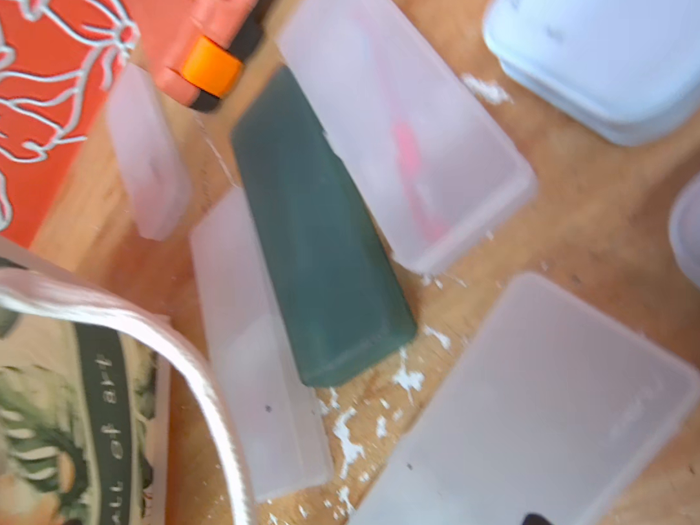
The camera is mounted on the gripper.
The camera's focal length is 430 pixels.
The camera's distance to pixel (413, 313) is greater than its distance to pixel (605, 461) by 0.063 metres.
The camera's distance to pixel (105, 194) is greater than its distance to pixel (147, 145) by 0.094 metres.
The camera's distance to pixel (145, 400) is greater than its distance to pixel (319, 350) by 0.075 metres.
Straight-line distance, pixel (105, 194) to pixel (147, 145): 0.143 metres.
